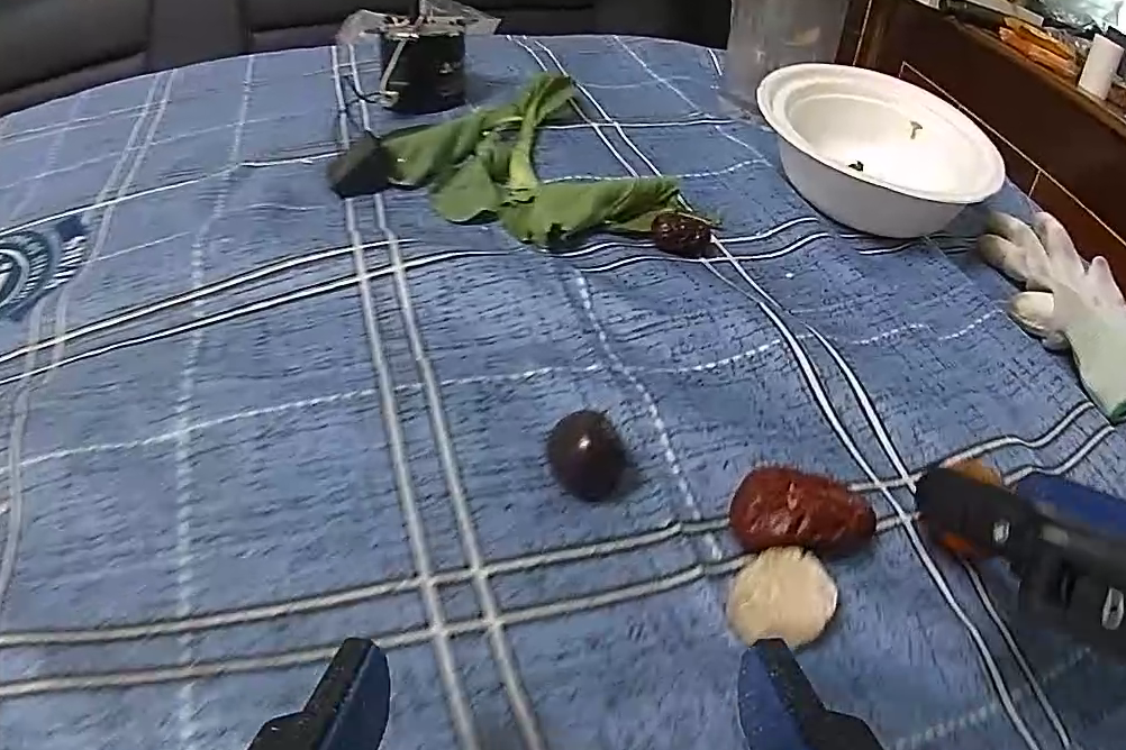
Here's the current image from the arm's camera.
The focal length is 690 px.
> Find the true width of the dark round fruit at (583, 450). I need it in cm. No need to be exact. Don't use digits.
Two centimetres
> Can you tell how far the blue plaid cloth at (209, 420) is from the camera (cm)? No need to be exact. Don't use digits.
Twenty-one centimetres
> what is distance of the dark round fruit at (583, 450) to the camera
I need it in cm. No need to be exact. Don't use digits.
Twenty centimetres
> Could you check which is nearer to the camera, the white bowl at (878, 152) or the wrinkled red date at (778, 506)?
The wrinkled red date
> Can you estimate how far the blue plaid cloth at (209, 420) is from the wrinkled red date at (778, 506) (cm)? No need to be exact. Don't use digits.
Eighteen centimetres
